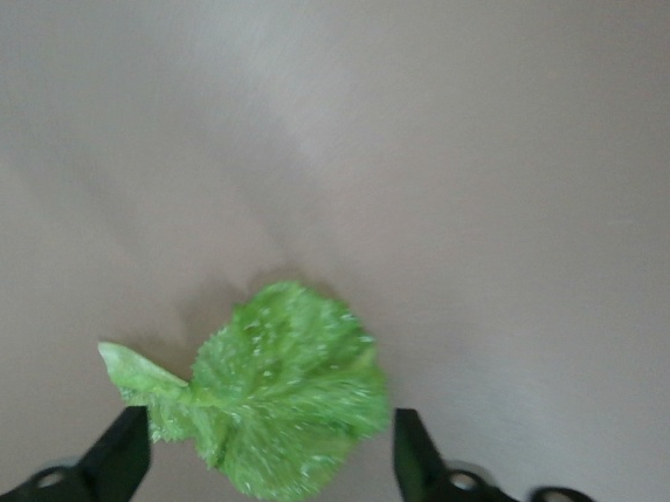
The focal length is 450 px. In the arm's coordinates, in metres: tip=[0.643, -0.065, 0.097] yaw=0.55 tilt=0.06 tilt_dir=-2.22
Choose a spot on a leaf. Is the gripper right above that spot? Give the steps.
Leaf: pixel (278, 383)
Where the gripper would land: (290, 357)
Offset right in the image: about -0.007 m
Offset up in the image: about -0.016 m
Image right, in the arm's axes = (cos(yaw), sin(yaw)) = (cos(0.55), sin(0.55)) = (0.853, 0.523)
Image up, in the arm's axes = (-sin(yaw), cos(yaw)) = (-0.523, 0.853)
Move = offset right * image right + offset up * image up = -0.007 * (0.853, 0.523) + (-0.016) * (-0.523, 0.853) = (0.002, -0.017) m
New position = tip + move = (0.643, -0.065) + (0.002, -0.017) = (0.645, -0.082) m
Length of the move = sqrt(0.002^2 + (-0.017)^2) = 0.017 m
Lined up (within 0.02 m)? 0.017 < 0.02, so yes
